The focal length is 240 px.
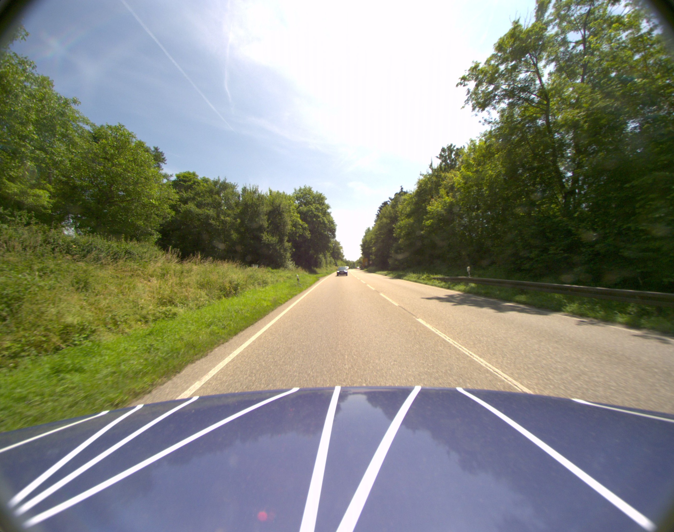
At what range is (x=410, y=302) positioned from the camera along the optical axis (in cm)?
1002

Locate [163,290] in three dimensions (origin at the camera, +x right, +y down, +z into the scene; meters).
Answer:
(-6.83, 0.86, 9.26)

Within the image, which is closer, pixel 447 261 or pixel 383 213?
pixel 447 261

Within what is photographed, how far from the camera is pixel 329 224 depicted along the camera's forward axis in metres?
49.0

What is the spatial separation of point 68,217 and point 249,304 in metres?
33.1

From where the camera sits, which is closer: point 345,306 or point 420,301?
point 345,306

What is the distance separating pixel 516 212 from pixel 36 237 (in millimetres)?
25542

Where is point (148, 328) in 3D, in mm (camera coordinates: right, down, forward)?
(-5533, 1738, 6900)

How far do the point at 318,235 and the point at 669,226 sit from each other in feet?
141

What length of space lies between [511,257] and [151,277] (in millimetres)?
19148

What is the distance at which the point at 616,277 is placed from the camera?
905 cm

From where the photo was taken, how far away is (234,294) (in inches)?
495

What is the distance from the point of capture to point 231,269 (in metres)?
14.6

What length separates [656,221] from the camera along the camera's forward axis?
245 inches

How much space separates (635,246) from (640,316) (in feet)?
19.4

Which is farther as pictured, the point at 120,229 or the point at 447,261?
the point at 447,261

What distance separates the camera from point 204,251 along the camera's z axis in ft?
94.1

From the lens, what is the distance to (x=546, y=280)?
1148cm

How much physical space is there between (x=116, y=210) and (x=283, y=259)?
17469mm

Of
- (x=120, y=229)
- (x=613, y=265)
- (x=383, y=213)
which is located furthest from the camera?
(x=383, y=213)

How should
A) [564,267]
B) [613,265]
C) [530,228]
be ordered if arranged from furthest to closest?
[530,228] > [564,267] > [613,265]

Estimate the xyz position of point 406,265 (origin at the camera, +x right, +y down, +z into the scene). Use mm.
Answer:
(11217, -546, 39218)

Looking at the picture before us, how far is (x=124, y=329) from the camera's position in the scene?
633cm
